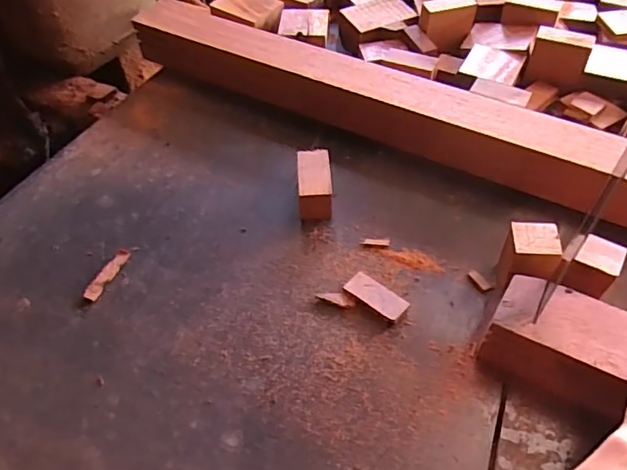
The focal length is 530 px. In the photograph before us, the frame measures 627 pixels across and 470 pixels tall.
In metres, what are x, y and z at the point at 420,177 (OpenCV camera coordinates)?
(0.097, -0.053, 0.482)

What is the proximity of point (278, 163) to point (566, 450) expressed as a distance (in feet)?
1.071

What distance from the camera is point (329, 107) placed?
50.0cm

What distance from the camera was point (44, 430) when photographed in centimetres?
34.9

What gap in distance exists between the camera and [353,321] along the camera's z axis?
39.6 centimetres

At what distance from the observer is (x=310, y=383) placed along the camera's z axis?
369 millimetres

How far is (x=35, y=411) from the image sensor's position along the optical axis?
1.169 ft

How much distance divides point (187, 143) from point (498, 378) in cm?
35.4

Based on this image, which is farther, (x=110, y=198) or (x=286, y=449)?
(x=110, y=198)

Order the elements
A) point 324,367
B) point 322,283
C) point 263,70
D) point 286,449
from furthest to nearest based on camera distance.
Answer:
point 263,70 → point 322,283 → point 324,367 → point 286,449

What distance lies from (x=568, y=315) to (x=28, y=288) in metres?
0.402

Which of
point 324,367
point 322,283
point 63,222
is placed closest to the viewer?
point 324,367

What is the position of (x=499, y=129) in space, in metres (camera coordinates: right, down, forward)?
(0.161, -0.092, 0.456)

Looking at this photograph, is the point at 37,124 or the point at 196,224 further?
the point at 37,124

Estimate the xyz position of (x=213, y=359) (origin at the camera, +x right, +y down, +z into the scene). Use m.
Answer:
(-0.072, 0.090, 0.381)

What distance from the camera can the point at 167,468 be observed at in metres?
0.334

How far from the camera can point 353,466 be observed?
0.332 m

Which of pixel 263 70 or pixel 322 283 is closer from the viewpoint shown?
pixel 322 283

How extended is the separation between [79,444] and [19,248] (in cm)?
19.1

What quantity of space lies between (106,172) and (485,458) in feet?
1.325

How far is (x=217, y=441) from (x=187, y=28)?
42.1 centimetres

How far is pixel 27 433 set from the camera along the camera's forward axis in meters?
0.349

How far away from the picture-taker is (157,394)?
14.33 inches
